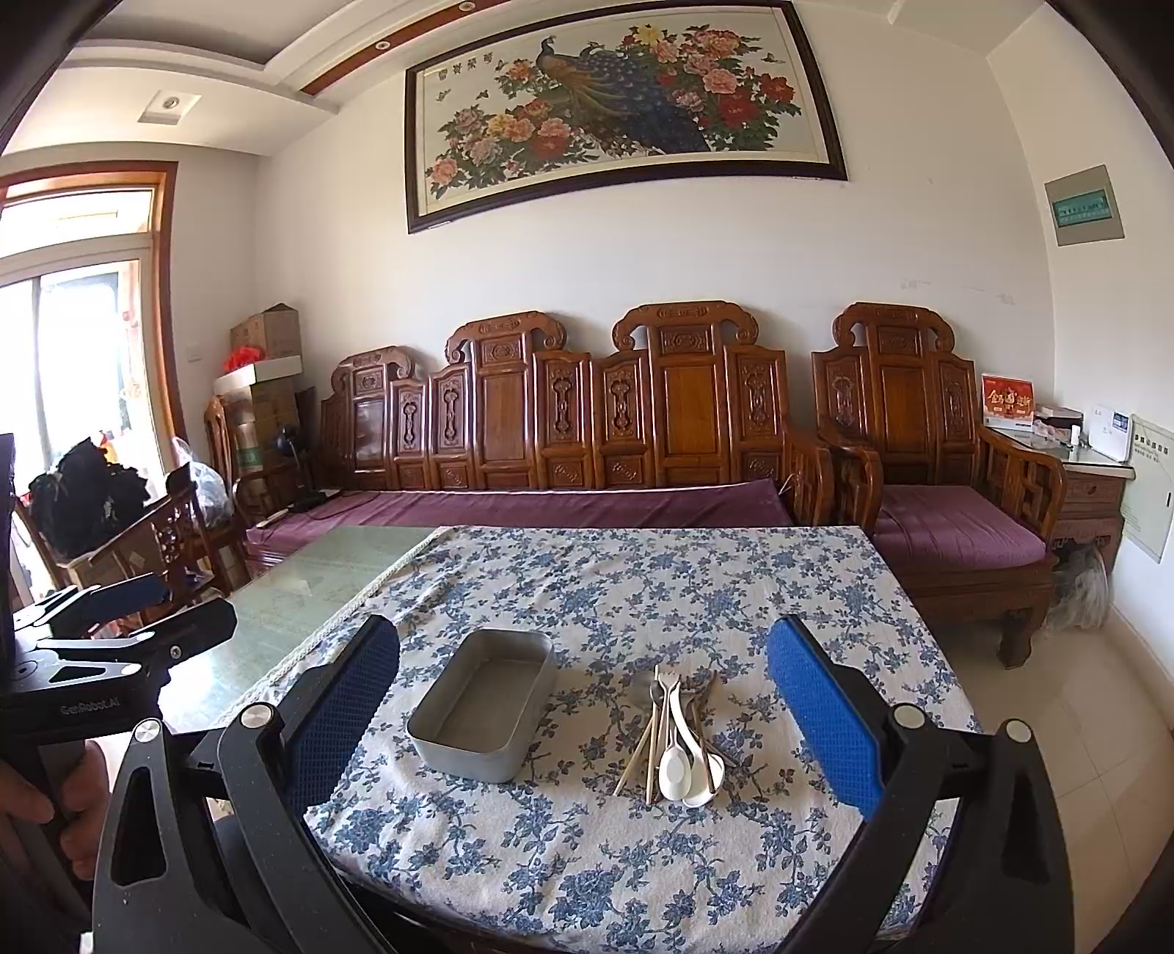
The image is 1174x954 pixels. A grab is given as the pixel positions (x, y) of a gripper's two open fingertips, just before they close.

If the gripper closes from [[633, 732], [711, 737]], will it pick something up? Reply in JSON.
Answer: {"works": true}

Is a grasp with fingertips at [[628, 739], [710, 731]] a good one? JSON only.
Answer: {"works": true}

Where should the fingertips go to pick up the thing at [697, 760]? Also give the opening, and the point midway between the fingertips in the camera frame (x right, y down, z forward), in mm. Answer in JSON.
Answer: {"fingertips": [[633, 732], [714, 743]], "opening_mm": 89, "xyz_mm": [95, 259, 427]}

